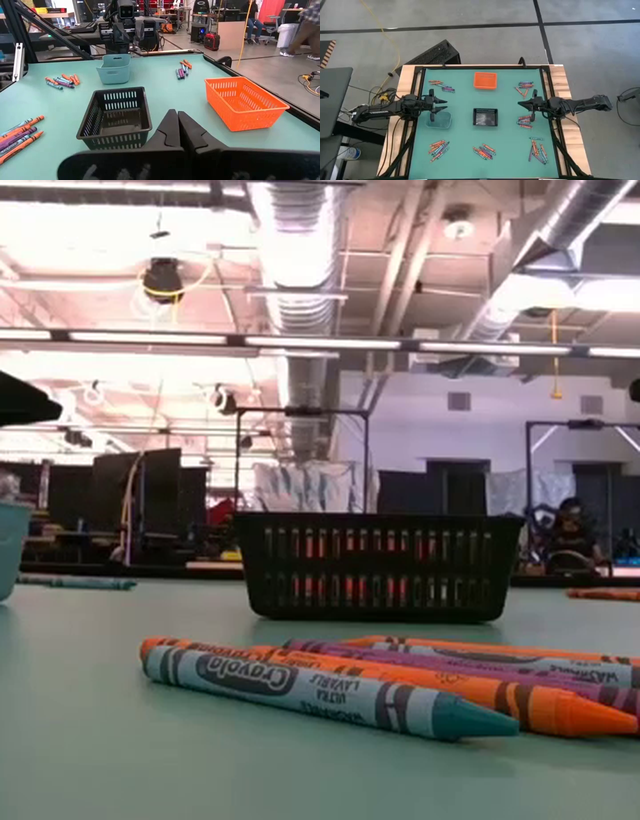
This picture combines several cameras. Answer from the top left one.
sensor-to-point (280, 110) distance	0.29 m
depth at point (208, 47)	3.74 m
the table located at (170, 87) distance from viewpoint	0.49 m
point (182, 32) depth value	4.54 m
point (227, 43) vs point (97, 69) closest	point (97, 69)
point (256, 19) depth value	3.56 m
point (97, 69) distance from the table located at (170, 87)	0.22 m
